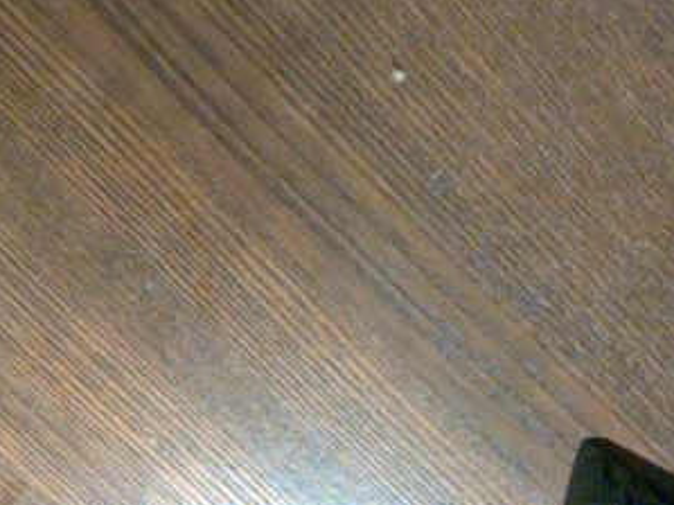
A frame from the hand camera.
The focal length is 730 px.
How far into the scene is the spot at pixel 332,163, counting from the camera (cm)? 19.1 cm.
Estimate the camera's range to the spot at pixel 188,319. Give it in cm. 19.4 cm.
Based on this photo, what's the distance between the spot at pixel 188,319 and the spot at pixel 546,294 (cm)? 9.6 cm.
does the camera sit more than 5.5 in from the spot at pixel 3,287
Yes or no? Yes.
